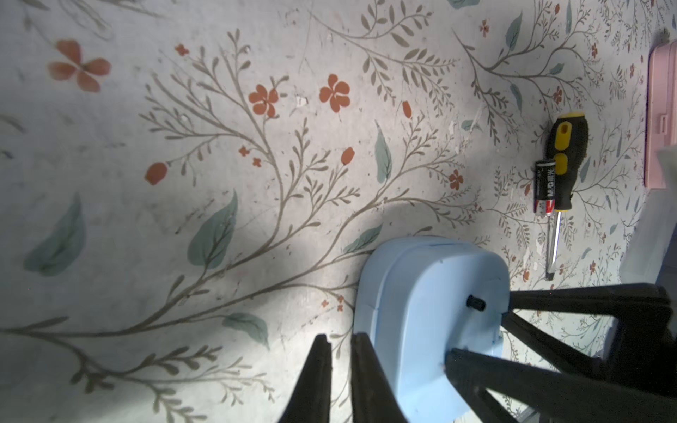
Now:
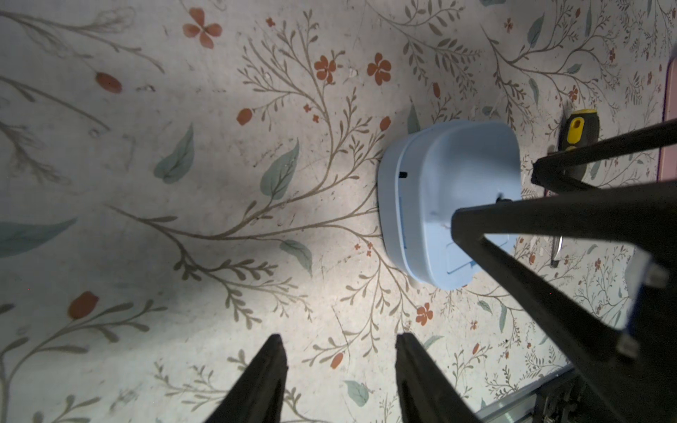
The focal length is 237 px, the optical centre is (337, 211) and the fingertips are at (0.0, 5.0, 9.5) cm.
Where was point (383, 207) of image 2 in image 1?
[353, 252]
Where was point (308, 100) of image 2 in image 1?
[245, 141]
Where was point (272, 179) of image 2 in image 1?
[204, 245]
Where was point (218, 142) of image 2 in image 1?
[120, 212]
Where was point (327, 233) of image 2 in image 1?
[285, 296]
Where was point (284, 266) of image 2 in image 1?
[230, 346]
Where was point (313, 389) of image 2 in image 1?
out of view
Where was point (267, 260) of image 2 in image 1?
[207, 343]
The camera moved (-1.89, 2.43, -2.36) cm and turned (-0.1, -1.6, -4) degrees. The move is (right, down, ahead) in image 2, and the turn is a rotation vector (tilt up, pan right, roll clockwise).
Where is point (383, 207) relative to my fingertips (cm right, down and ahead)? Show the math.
In image 1: (353, 252)
Lens distortion: small
Corrected for the turn = (353, 252) rotated by (0.1, 1.6, 4) degrees = (357, 253)
Disparity in y = 253 − 207 = 46 px
Pixels from centre = 253 − 211 = 42 px
Depth = (focal length × move down − pixels from centre × move ahead) / disparity = (237 × 2.43 − 42 × (-2.36)) / 46 = (575.91 − (-99.12)) / 46 = 675.03 / 46 = 14.7 cm
Right of the camera = (x − centre x) × depth / focal length = (383 − 337) × 14.7 / 237 = 2.9 cm
Down from the camera = (y − centre y) × depth / focal length = (207 − 211) × 14.7 / 237 = -0.2 cm
Offset = (right, down, depth) − fingertips = (2.9, -0.2, 14.7) − (0.0, 5.0, 9.5) = (2.9, -5.2, 5.2) cm
Is that point where the fingertips would close? no
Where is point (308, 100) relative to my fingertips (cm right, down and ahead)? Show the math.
In image 1: (245, 141)
Lens distortion: small
Corrected for the turn = (245, 141) rotated by (0.1, 1.6, 4) degrees = (258, 135)
Disparity in x = 258 − 308 = -50 px
Pixels from centre = 258 − 337 = -79 px
Depth = (focal length × move right − pixels from centre × move ahead) / disparity = (237 × (-1.89) − (-79) × (-2.36)) / (-50) = (-447.93 − 186.44) / (-50) = -634.37 / (-50) = 12.7 cm
Right of the camera ≈ -1.5 cm
Down from the camera ≈ -5.6 cm
Offset = (right, down, depth) − fingertips = (-1.5, -5.6, 12.7) − (0.0, 5.0, 9.5) = (-1.5, -10.6, 3.2) cm
Is that point where the fingertips would close? no
